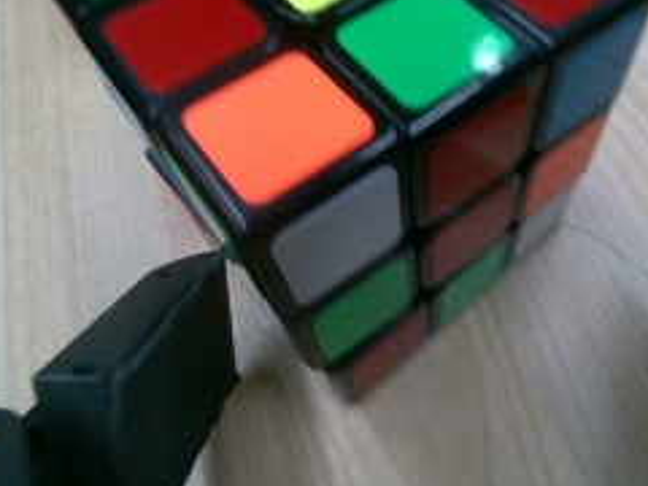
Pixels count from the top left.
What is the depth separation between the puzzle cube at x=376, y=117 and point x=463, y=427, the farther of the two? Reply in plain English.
The distance from the camera to point x=463, y=427 minus the distance to the puzzle cube at x=376, y=117 comes out to 3.9 cm.
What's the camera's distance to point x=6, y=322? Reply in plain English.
The camera sees point x=6, y=322 at a depth of 11.9 cm.
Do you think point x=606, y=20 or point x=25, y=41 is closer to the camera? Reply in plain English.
Of the two, point x=606, y=20 and point x=25, y=41, the one nearest the camera is point x=606, y=20.
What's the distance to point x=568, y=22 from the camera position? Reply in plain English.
From where the picture was taken, point x=568, y=22 is about 6.0 cm away.
